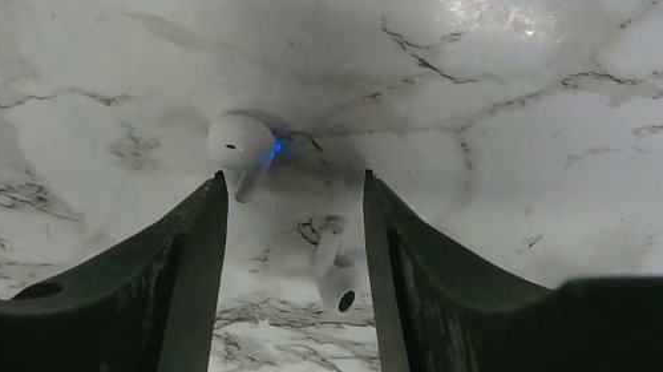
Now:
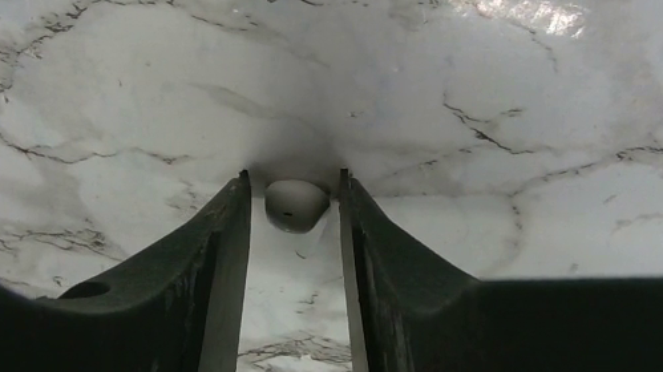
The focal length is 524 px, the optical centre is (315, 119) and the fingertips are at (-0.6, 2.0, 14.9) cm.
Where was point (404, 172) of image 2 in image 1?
[349, 106]
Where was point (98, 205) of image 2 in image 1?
[39, 155]
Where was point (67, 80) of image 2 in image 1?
out of view
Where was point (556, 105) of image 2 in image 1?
[496, 27]
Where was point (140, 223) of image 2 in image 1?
[83, 175]
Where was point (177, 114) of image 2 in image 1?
[113, 49]
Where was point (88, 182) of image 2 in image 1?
[26, 129]
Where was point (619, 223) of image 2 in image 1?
[570, 159]
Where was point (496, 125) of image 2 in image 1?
[437, 51]
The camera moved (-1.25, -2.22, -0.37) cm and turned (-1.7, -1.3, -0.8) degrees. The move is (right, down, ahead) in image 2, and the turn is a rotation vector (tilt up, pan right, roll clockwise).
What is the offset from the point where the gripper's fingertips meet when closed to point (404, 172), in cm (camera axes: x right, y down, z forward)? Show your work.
Same point in image 1: (349, 106)
Lens distortion: small
Corrected for the turn = (349, 106) rotated by (1.7, 1.3, 0.8) degrees = (361, 91)
Parallax in y = 91 − 172 = -81 px
Pixels from centre = 91 − 119 = -28 px
Depth = (focal length × move down − pixels from centre × move ahead) / parallax = (524 × (-2.22) − (-28) × (-0.37)) / (-81) = (-1163.28 − 10.36) / (-81) = -1173.64 / (-81) = 14.5 cm
Right of the camera = (x − centre x) × depth / focal length = (404 − 315) × 14.5 / 524 = 2.5 cm
Down from the camera = (y − centre y) × depth / focal length = (172 − 119) × 14.5 / 524 = 1.5 cm
Offset = (right, down, depth) − fingertips = (2.5, 1.5, 14.5) − (-0.6, 2.0, 14.9) = (3.1, -0.5, -0.4) cm
If I closed now, would that point be between the fingertips? maybe
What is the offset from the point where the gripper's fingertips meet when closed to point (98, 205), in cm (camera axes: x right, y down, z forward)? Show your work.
Same point in image 1: (39, 155)
Lens distortion: small
Corrected for the turn = (39, 155) rotated by (1.7, 1.3, 0.8) degrees = (54, 135)
Parallax in y = 135 − 205 = -70 px
Pixels from centre = 135 − 119 = 16 px
Depth = (focal length × move down − pixels from centre × move ahead) / parallax = (524 × (-2.22) − 16 × (-0.37)) / (-70) = (-1163.28 − (-5.92)) / (-70) = -1157.36 / (-70) = 16.5 cm
Right of the camera = (x − centre x) × depth / focal length = (98 − 315) × 16.5 / 524 = -6.8 cm
Down from the camera = (y − centre y) × depth / focal length = (205 − 119) × 16.5 / 524 = 2.7 cm
Offset = (right, down, depth) − fingertips = (-6.8, 2.7, 16.5) − (-0.6, 2.0, 14.9) = (-6.2, 0.7, 1.6) cm
If I closed now, would that point be between the fingertips? no
